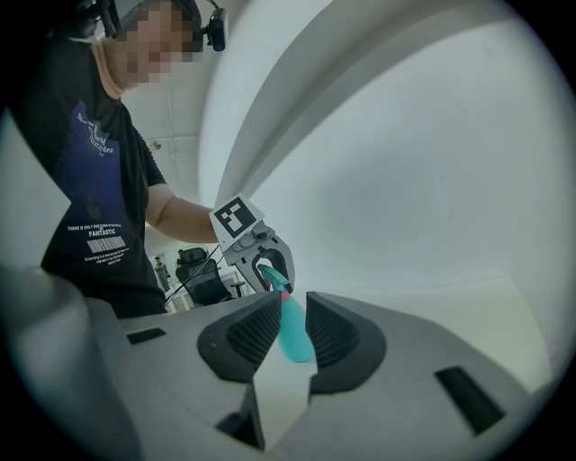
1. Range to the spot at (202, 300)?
About 125.3 cm from the camera.
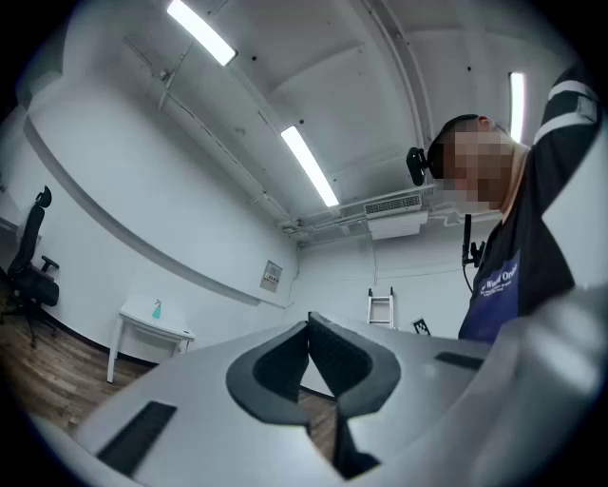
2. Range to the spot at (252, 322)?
About 231.7 cm from the camera.
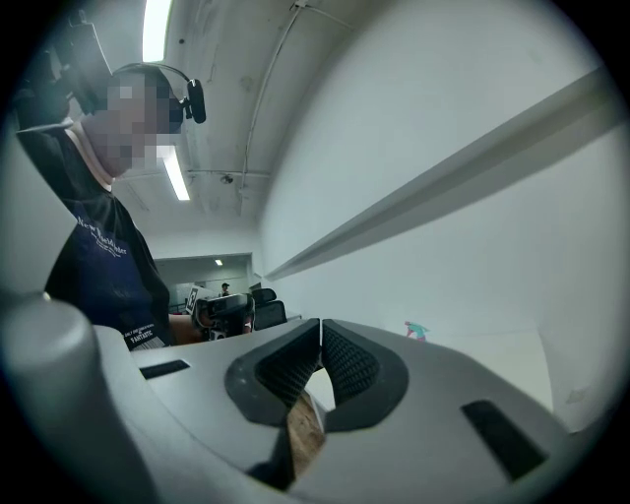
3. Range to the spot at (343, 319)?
About 118.2 cm from the camera.
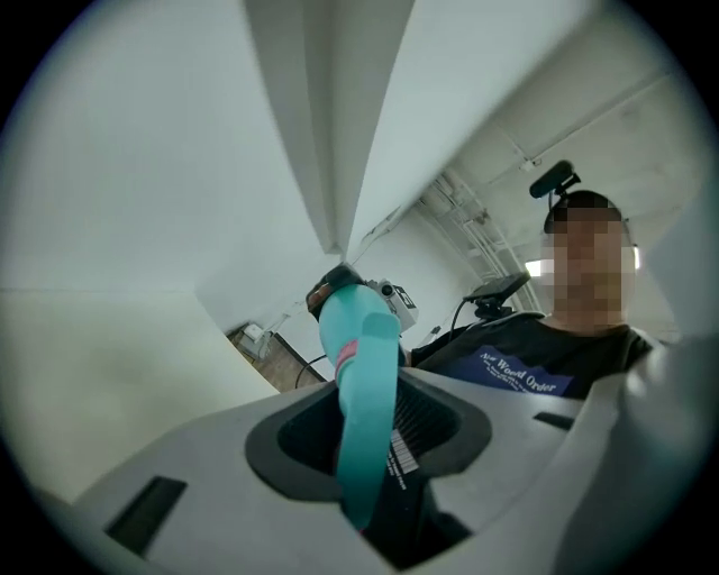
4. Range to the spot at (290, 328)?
About 231.0 cm from the camera.
